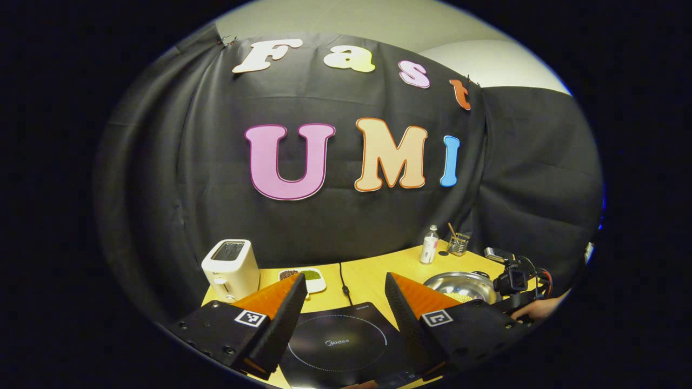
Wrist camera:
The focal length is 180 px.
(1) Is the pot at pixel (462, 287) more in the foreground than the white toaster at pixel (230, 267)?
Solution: No.
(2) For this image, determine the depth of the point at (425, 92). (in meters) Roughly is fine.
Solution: About 0.60 m.
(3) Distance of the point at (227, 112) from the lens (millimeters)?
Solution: About 432 mm.
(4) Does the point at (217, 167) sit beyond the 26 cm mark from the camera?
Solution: Yes.
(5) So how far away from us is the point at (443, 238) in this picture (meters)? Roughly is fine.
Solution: About 0.83 m.
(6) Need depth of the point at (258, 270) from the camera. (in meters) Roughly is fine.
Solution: About 0.50 m.
